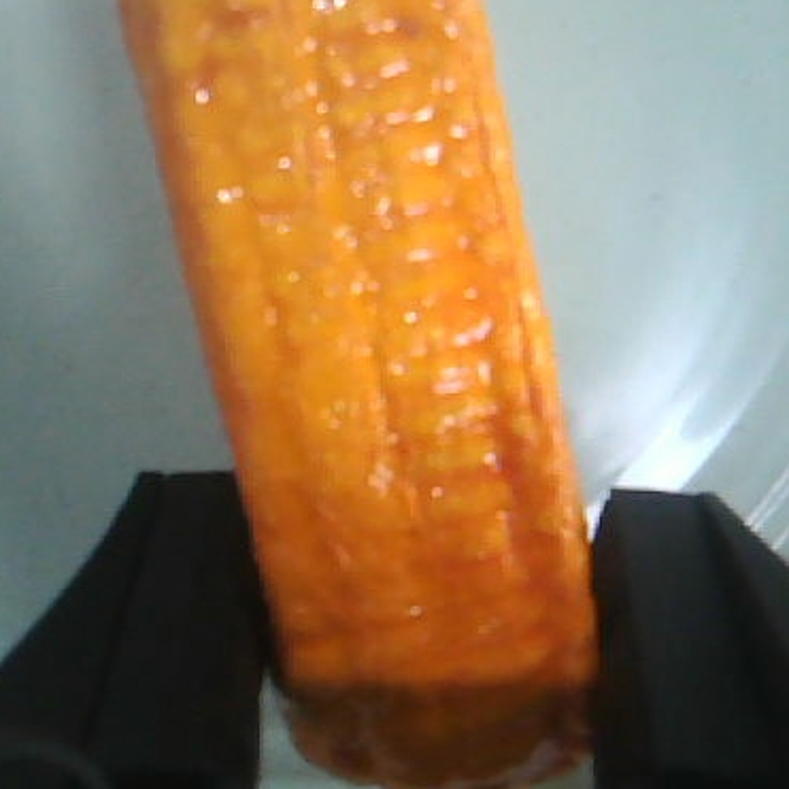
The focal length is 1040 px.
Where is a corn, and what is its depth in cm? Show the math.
Pixel: (307, 32)
Opposite edges: (206, 353), (535, 274)
Span in the image = sqrt((535 - 206)**2 + (353 - 274)**2) = 338 px
Real span ~ 3.2 cm
Depth = focal length * real span / span in the image = 1040 * 3.2 / 338 = 9.8 cm
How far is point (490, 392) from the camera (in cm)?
9.7
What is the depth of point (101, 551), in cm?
9.8
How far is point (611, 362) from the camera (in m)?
0.145
